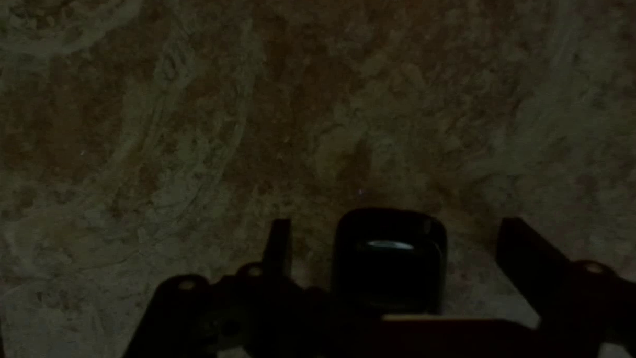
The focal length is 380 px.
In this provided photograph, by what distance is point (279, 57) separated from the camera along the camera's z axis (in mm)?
178

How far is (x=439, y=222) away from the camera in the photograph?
150 millimetres

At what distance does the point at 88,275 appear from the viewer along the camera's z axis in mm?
198

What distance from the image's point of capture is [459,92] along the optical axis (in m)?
0.162

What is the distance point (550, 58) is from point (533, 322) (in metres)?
0.108

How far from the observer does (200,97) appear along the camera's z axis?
187 mm

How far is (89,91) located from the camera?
7.89 inches

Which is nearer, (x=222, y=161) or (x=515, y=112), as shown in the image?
(x=515, y=112)

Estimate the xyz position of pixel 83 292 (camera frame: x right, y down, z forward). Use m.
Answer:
(-0.120, 0.058, 0.198)

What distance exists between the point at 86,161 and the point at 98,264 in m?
0.053

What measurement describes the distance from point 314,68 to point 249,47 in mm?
34

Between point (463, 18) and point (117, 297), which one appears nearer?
point (463, 18)

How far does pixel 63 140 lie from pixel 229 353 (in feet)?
0.456

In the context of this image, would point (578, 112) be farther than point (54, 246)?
No

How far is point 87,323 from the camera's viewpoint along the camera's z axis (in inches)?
7.76

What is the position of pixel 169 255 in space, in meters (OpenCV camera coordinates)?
(-0.073, 0.037, 0.189)

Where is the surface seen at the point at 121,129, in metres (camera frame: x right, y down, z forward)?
(-0.099, -0.025, 0.196)

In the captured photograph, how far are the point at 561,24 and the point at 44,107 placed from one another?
0.249m

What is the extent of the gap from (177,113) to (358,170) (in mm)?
93

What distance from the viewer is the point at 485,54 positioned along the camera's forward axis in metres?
0.159

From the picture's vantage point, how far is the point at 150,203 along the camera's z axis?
19.1 cm
